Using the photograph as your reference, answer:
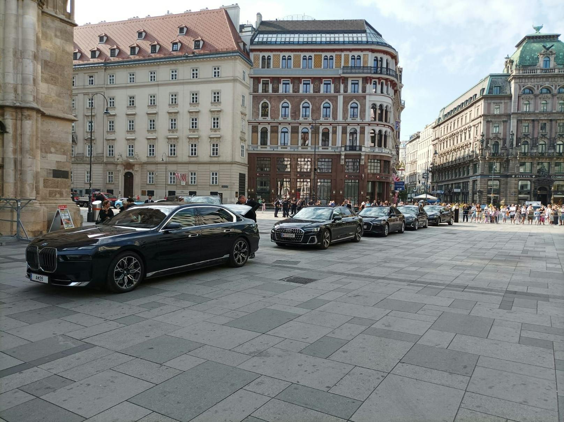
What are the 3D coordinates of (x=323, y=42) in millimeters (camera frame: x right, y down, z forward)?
(5361, -21968, 53938)

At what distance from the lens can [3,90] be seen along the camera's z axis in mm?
13805

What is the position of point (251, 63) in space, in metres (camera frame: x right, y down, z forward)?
(-4.04, -19.31, 53.91)

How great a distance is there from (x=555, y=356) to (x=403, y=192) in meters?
69.9

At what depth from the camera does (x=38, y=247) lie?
6.94 meters

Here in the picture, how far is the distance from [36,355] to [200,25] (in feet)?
186

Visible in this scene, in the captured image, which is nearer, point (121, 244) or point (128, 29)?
point (121, 244)

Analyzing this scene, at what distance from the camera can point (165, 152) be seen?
175 feet

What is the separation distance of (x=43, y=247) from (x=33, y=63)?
1032cm

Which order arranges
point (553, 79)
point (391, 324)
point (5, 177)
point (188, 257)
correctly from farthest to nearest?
point (553, 79) > point (5, 177) > point (188, 257) > point (391, 324)

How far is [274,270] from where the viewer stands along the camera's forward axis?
9.77 meters

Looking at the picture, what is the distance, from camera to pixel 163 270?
26.0 ft

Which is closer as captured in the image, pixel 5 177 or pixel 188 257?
pixel 188 257

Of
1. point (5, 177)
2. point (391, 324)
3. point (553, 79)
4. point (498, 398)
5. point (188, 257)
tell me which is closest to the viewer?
point (498, 398)

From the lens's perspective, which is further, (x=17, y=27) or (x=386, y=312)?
(x=17, y=27)

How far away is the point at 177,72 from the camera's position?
52.2 m

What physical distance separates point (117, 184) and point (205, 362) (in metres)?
54.7

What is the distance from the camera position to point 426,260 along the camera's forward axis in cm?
1219

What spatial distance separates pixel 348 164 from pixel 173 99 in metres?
24.0

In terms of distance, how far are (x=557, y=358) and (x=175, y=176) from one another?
51.3 meters

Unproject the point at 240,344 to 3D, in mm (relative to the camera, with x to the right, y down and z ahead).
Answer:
(-486, 1553, 4812)

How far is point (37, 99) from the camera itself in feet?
48.2

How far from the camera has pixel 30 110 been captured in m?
14.1
